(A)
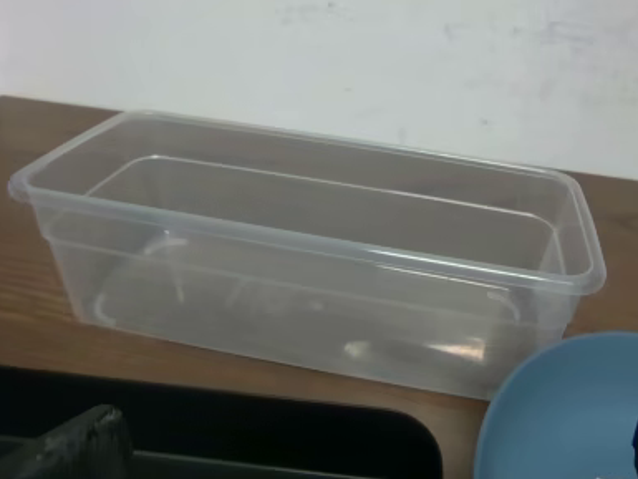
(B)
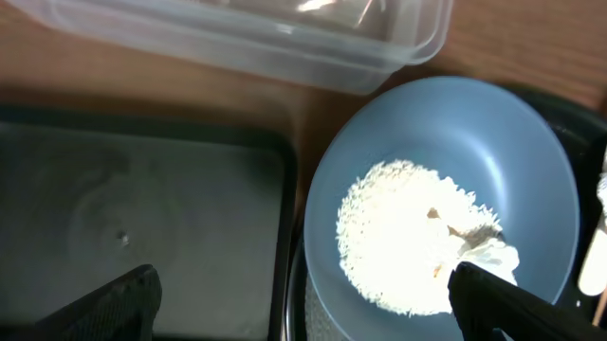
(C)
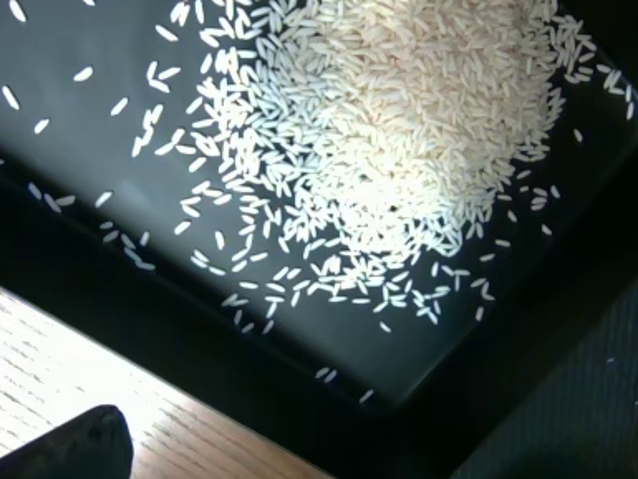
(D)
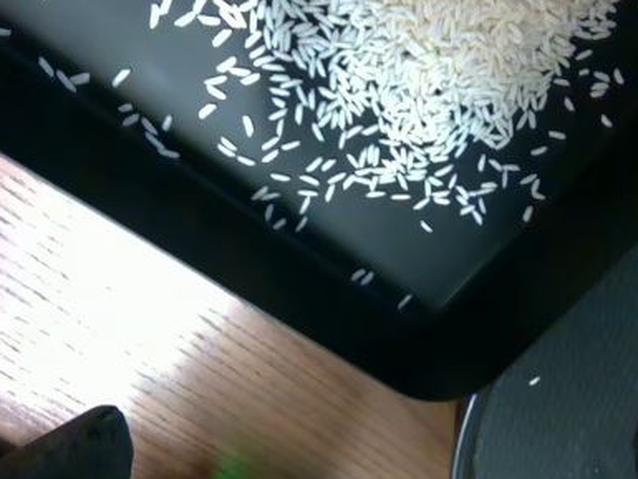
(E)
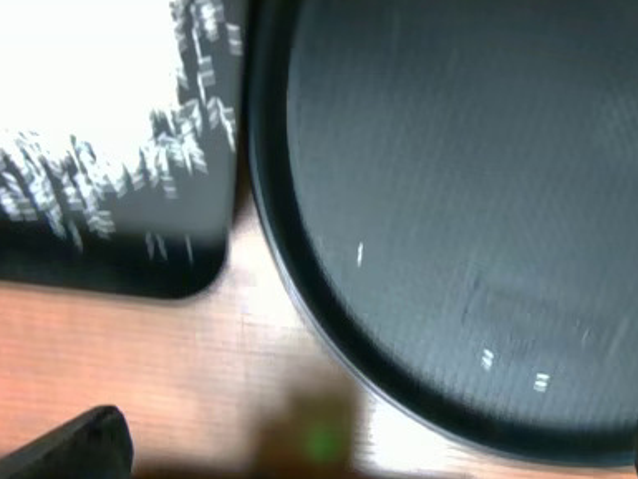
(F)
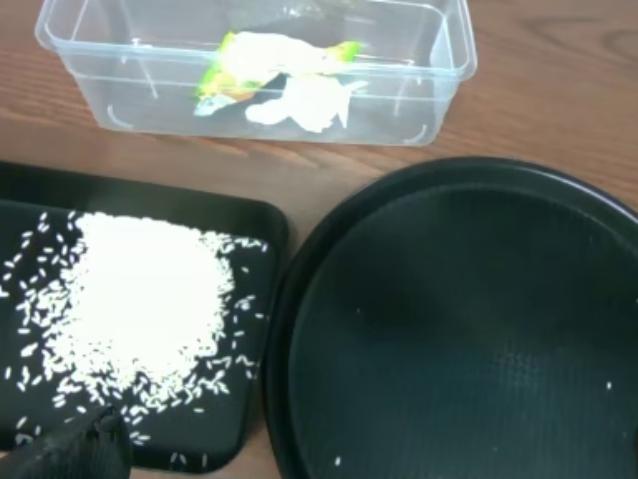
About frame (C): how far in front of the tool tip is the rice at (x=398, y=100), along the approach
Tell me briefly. About 12.0 cm, forward only.
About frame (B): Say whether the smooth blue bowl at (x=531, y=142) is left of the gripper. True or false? false
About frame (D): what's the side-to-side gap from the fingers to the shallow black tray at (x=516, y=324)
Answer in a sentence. I'd say 4.8 cm to the right.
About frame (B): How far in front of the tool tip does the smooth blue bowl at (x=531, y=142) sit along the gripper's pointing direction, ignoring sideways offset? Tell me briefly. 14.6 cm.
